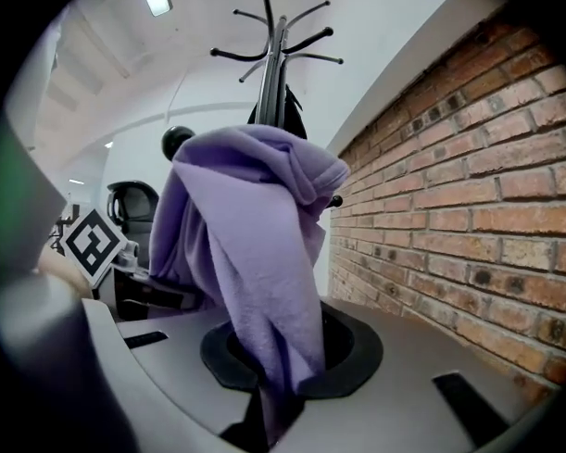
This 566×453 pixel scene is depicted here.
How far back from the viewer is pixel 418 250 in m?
0.291

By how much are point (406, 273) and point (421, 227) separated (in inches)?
5.92

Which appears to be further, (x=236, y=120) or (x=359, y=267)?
(x=236, y=120)

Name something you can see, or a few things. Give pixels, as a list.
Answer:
- fabric (241, 250)

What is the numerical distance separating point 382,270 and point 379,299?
115 millimetres

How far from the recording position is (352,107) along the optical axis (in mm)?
375

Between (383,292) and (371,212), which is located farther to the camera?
(371,212)

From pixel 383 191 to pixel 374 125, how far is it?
293mm

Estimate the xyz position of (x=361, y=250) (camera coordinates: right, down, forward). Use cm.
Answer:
(35.8, 11.0, 57.6)

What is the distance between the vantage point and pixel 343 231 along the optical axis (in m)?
0.763

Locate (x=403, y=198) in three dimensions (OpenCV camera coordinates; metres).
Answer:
(0.380, -0.090, 0.350)

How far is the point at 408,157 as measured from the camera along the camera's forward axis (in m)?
0.308

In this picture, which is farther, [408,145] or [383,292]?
[383,292]

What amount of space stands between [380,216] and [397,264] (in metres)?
0.192

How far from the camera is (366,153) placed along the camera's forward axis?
527mm

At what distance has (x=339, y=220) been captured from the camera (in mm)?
816

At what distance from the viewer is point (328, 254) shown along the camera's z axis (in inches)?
38.03

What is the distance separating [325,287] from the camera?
961 mm
